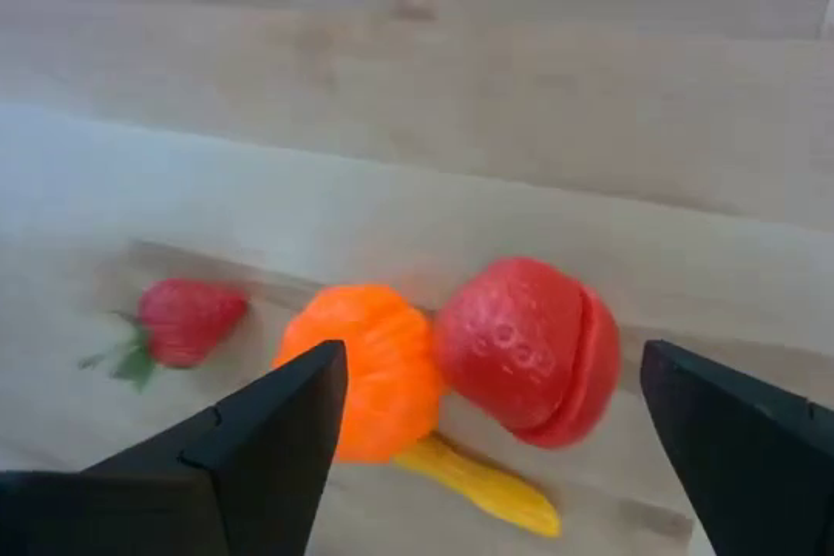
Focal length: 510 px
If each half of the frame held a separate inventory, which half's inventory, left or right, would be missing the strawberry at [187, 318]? right
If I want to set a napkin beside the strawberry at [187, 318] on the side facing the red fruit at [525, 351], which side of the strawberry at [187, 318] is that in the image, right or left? right
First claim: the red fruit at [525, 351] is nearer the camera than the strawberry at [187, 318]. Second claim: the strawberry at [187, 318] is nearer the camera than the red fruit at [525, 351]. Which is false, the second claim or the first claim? the second claim
